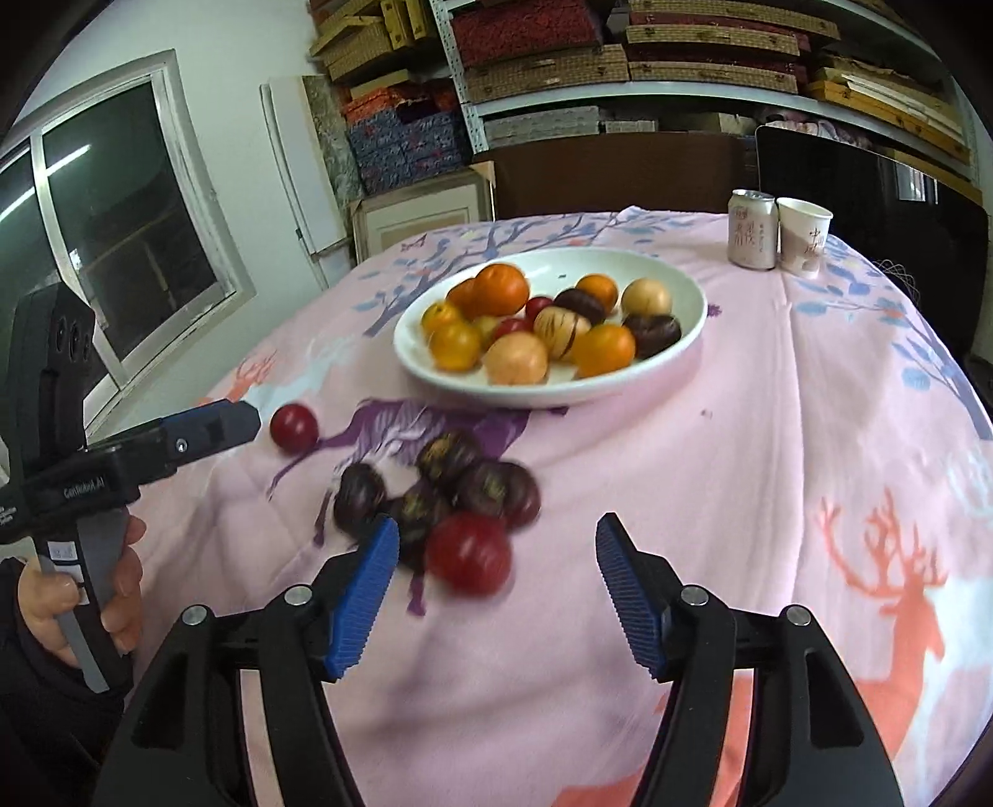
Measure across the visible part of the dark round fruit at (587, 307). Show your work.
Physical size ~ 3.7 cm
Edges: (560, 293), (605, 317)
Size in the image = sqrt((605 - 560)**2 + (317 - 293)**2) = 51 px
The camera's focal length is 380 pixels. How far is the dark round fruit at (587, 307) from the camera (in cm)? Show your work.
Depth = focal length * physical size / size in the image = 380 * 3.7 / 51 = 27.6 cm
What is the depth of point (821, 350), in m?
0.219
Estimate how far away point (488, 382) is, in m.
0.267
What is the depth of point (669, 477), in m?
0.187
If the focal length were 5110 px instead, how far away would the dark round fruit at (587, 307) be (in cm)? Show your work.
Depth = focal length * physical size / size in the image = 5110 * 3.7 / 51 = 370.7 cm
